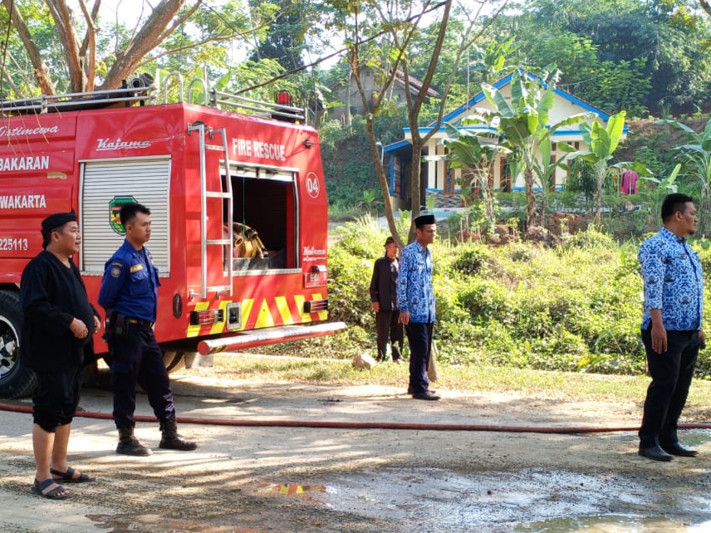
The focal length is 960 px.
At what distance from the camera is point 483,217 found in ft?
78.4

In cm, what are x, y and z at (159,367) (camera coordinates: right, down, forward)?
(-144, 74, 696)

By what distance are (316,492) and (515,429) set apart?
242cm

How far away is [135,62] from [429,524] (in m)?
9.63

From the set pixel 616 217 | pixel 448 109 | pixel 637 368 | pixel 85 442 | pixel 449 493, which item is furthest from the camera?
pixel 448 109

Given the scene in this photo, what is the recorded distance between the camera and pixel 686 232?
686cm

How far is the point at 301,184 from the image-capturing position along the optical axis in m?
10.2

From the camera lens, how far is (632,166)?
27.3 m

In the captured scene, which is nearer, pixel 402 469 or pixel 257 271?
pixel 402 469

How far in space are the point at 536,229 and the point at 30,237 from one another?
15.3m

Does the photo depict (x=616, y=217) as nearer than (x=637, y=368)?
No

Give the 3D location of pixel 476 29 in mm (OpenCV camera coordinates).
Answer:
(3982, -7846, 32524)

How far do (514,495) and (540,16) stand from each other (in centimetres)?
4132

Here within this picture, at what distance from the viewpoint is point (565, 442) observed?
24.8 feet

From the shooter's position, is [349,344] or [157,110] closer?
[157,110]

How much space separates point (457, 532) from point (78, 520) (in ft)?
6.85

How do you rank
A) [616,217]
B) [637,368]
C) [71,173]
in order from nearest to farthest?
[71,173]
[637,368]
[616,217]

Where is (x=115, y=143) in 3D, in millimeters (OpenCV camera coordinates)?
(-2202, -1130, 8758)

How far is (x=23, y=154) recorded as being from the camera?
30.2 ft

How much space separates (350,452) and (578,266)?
11676 millimetres

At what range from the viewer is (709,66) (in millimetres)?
37735

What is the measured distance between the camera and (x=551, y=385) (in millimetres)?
10479

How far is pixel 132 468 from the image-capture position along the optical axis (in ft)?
21.4
